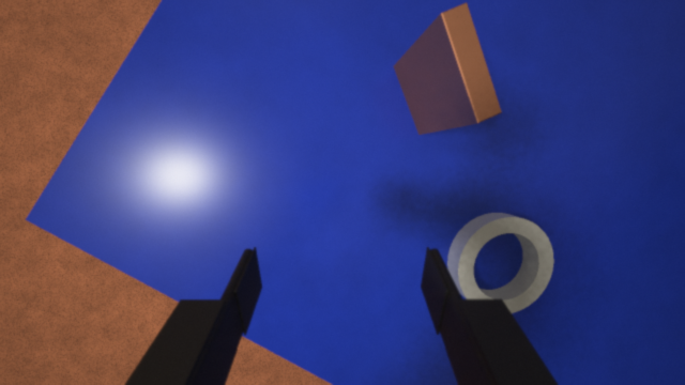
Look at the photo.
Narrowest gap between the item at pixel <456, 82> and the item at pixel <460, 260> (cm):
11.3 centimeters
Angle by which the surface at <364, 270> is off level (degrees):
0°
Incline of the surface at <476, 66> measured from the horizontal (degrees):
0°
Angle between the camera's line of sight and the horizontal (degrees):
81°
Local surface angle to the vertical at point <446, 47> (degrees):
1°
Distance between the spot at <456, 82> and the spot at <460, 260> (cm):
18.6 centimeters
